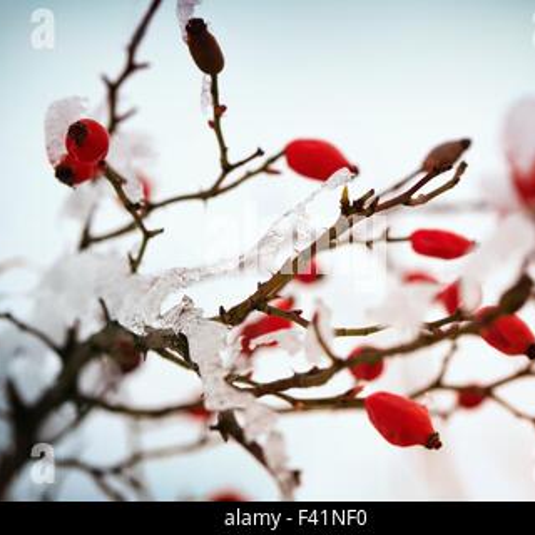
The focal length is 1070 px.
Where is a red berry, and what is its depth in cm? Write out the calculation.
Location: (402, 420)
Edges: (366, 398), (440, 445)
Span in pixels = sqrt((440 - 366)**2 + (445 - 398)**2) = 88 px
Actual span ~ 2.1 cm
Depth = focal length * actual span / span in pixels = 1070 * 2.1 / 88 = 25.5 cm
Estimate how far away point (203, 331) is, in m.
0.25
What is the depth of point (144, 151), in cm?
35.0
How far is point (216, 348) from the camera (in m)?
0.25
